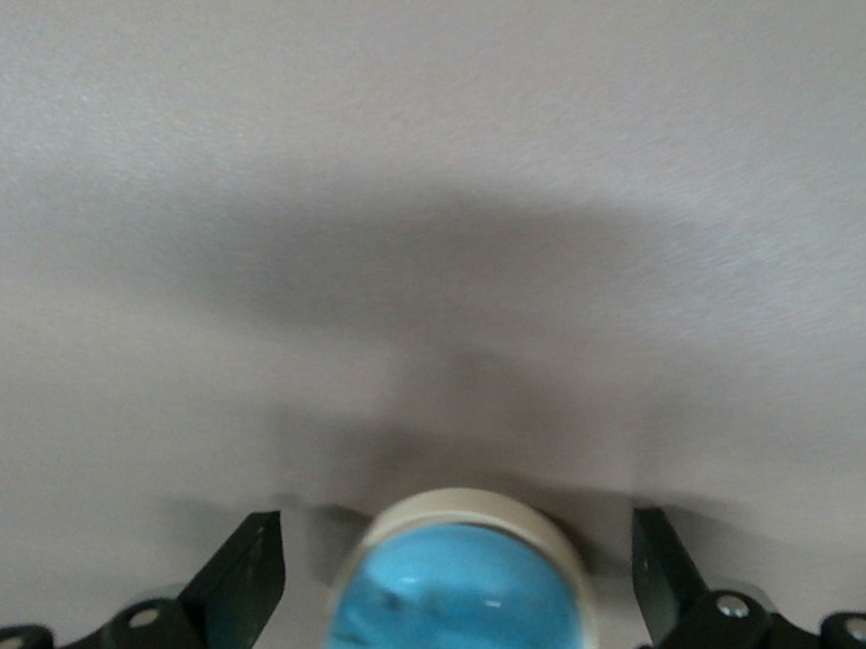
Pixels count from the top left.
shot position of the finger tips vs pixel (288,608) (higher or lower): higher
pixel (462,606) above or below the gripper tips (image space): below
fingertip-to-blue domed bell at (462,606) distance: 0.04 m
